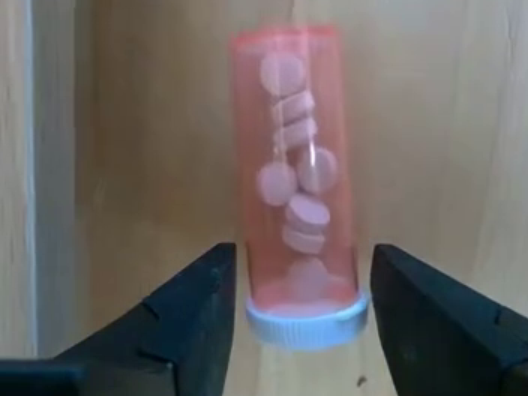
Estimate the distance from the camera to the white cap at (306, 319). [cm] No need to be exact. Digits only. 10
Estimate the distance from the camera to pixel (7, 206). [cm] No need to be exact. Digits only. 8
Estimate the distance from the camera to the pale pink bottle at (295, 182). [cm] No need to be exact. Digits only. 11
Estimate the distance from the camera to pixel (297, 37). [cm] No need to be exact. Digits only. 11
Estimate the distance from the camera to pixel (367, 337). [cm] No need to be exact. Digits only. 12
Estimate the distance from the camera to pixel (337, 208). [cm] No need to be exact. Digits only. 11
How far off is pixel (287, 45) from whoever took this picture? [cm] No need to be exact. Digits only. 10
What depth would a depth sensor at the camera report for pixel (87, 169)? [cm] No need to be exact. Digits only. 13
